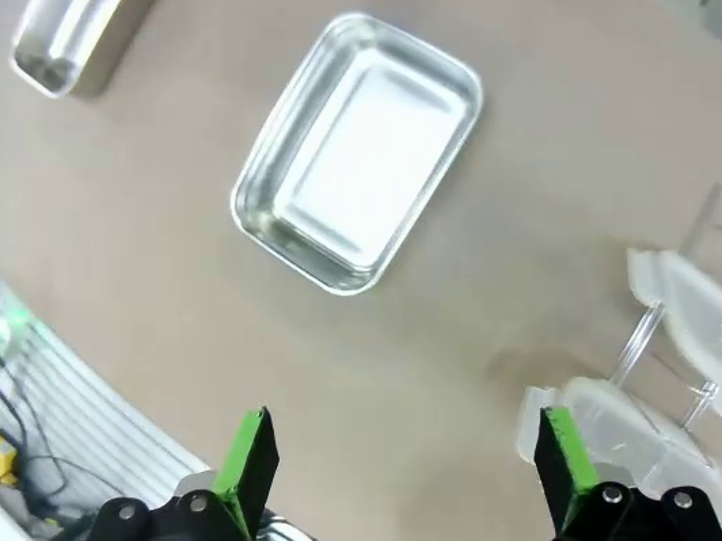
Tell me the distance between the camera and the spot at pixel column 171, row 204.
42.8 centimeters
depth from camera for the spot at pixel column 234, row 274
42.3 centimeters
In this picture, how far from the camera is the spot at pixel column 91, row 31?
42.8 centimeters
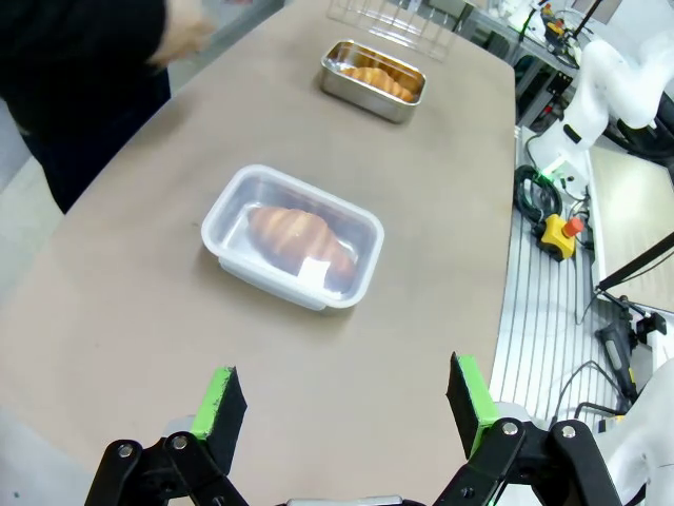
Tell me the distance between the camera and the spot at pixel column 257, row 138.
54.7 centimeters
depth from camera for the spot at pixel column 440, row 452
40.2 centimeters
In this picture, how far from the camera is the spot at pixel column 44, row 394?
31.3 centimeters
